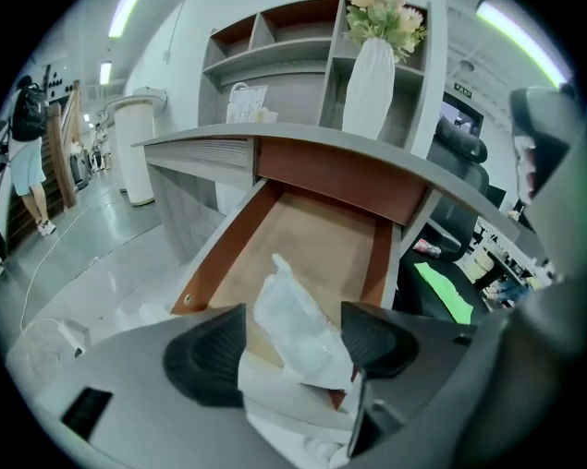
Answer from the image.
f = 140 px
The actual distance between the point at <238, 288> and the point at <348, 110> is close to 0.311 m.
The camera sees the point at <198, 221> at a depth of 0.745 m.
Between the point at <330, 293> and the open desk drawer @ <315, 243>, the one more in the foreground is the point at <330, 293>.
